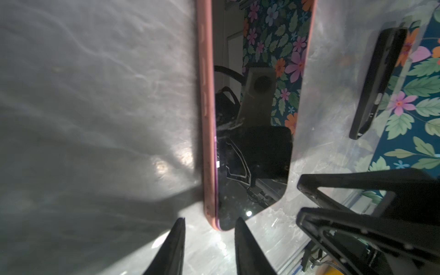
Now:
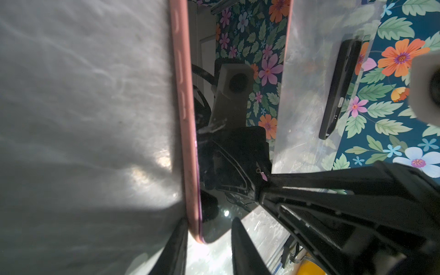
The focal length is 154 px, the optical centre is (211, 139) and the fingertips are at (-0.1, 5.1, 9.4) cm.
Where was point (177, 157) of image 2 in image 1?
[198, 148]
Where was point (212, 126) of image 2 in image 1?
[231, 124]
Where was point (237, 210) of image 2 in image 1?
[252, 204]
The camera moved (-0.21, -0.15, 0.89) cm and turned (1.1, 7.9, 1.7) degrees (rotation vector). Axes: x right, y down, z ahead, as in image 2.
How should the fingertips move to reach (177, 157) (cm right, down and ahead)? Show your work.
Match in image 1: (198, 148)
Lens distortion: small
With the camera's turn undone = (198, 148) rotated by (-1.1, -7.9, -1.7) degrees = (177, 152)
Disparity in y = 152 − 157 = -5 px, too small to triangulate
Depth ≈ 8.0 cm
Right of the camera = (x − centre x) × depth / focal length = (177 − 211) × 8.0 / 154 = -1.8 cm
Down from the camera = (y − centre y) × depth / focal length = (157 − 139) × 8.0 / 154 = 0.9 cm
From the fingertips = (right, down, depth) − fingertips = (-1.8, 0.9, 8.0) − (-0.1, 5.1, 9.4) = (-1.7, -4.2, -1.4) cm
Between the fingers? no
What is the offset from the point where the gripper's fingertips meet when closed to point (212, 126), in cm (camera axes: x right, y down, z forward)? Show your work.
Match in image 1: (231, 124)
Lens distortion: small
With the camera's turn undone = (231, 124) rotated by (-1.1, -7.9, -1.7) degrees = (209, 127)
Disparity in x = 209 − 212 = -3 px, too small to triangulate
Depth ≈ 8.4 cm
Right of the camera = (x − centre x) × depth / focal length = (212 − 211) × 8.4 / 154 = 0.1 cm
Down from the camera = (y − centre y) × depth / focal length = (126 − 139) × 8.4 / 154 = -0.7 cm
From the fingertips = (right, down, depth) − fingertips = (0.1, -0.7, 8.4) − (-0.1, 5.1, 9.4) = (0.2, -5.8, -1.0) cm
Between the fingers? no
